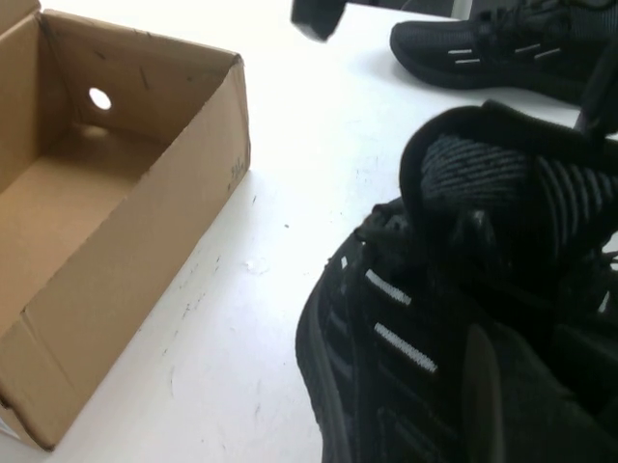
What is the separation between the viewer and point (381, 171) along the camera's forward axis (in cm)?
58.7

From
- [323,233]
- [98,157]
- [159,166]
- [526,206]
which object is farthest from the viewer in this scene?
[98,157]

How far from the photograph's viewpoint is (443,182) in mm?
146

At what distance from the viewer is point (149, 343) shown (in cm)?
45.9

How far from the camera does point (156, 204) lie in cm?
42.8

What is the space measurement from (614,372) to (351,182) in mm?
495

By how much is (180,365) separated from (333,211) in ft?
0.66

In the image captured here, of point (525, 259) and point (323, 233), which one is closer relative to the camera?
point (525, 259)

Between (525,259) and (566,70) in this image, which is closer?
(525,259)

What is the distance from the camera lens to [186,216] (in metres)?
0.48

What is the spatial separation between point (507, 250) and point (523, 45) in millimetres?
550

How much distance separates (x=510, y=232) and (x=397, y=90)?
550 mm

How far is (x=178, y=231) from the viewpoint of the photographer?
475 mm

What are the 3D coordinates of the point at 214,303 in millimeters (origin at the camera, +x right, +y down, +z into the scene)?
(-75, 49, 483)

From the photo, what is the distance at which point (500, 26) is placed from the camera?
2.058 feet

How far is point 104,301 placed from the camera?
0.40 metres

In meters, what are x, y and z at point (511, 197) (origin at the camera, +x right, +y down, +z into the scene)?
(0.053, -0.012, 0.153)

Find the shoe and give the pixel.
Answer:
(407, 327)
